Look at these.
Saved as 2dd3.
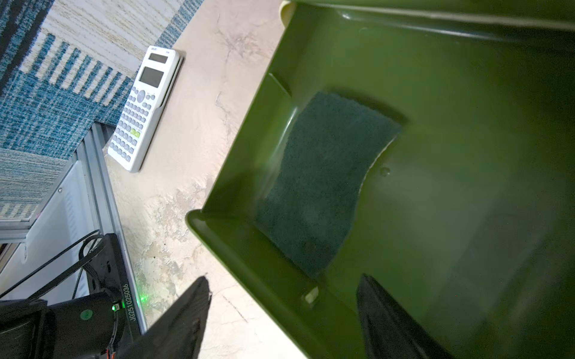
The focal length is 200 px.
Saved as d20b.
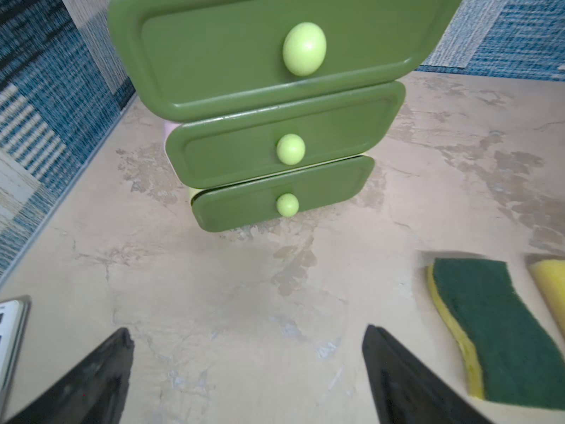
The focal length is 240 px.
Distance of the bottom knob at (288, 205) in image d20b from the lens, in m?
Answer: Along the camera's viewing axis, the bottom knob at (288, 205) in image d20b is 0.26 metres out.
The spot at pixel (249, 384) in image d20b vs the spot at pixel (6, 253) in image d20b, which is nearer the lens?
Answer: Of the spot at pixel (249, 384) in image d20b and the spot at pixel (6, 253) in image d20b, the shallower in depth is the spot at pixel (249, 384) in image d20b.
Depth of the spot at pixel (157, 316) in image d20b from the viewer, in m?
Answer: The spot at pixel (157, 316) in image d20b is at a depth of 0.23 metres.
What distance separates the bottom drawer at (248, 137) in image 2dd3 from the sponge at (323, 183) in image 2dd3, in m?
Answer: The bottom drawer at (248, 137) in image 2dd3 and the sponge at (323, 183) in image 2dd3 sit about 0.07 metres from each other.
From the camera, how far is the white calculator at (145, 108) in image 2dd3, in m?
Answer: The white calculator at (145, 108) in image 2dd3 is at a depth of 0.29 metres.
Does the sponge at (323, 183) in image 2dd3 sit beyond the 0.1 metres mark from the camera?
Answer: Yep.
